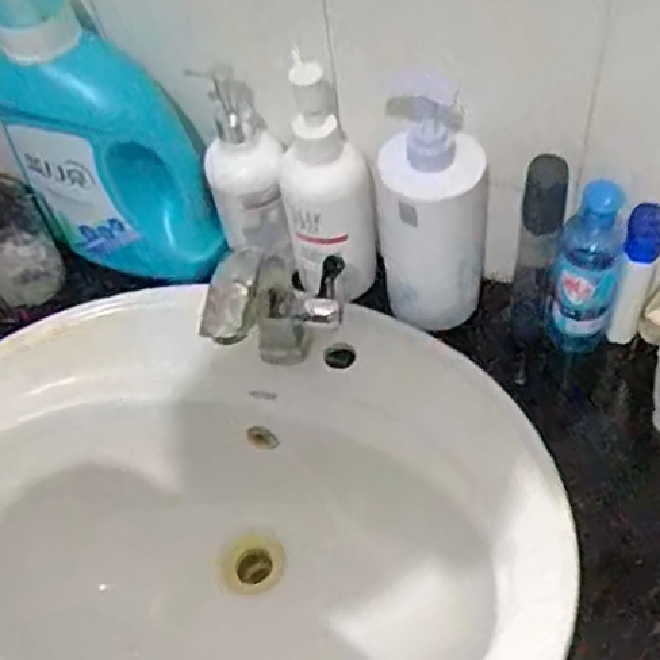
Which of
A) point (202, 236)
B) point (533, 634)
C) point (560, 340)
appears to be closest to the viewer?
point (533, 634)

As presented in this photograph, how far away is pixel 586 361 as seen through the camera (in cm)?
72.1

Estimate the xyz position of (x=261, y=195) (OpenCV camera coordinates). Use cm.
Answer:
(-5.5, -11.1, 69.5)

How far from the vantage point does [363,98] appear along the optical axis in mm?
630

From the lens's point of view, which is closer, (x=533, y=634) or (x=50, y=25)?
(x=533, y=634)

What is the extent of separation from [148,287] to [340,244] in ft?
0.633

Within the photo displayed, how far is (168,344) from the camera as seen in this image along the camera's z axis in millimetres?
727

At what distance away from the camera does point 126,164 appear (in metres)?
0.696

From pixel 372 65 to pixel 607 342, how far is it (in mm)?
308

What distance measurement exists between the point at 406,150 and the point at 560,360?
248 mm

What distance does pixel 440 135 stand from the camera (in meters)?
0.594

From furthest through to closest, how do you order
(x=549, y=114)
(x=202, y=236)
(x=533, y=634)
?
(x=202, y=236), (x=549, y=114), (x=533, y=634)

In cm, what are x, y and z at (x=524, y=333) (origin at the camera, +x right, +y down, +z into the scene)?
(17.4, 0.3, 71.7)

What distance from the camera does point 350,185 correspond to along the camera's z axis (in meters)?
0.662

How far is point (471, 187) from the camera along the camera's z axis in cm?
60.1

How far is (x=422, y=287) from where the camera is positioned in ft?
2.220

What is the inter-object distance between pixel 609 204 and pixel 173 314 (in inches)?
15.07

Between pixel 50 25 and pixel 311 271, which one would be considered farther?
pixel 311 271

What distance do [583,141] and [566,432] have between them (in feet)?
0.946

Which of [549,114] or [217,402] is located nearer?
[549,114]

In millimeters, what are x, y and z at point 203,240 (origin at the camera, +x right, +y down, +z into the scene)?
(-112, -80, 755)

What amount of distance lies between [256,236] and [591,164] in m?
0.285

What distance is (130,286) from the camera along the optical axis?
0.781m
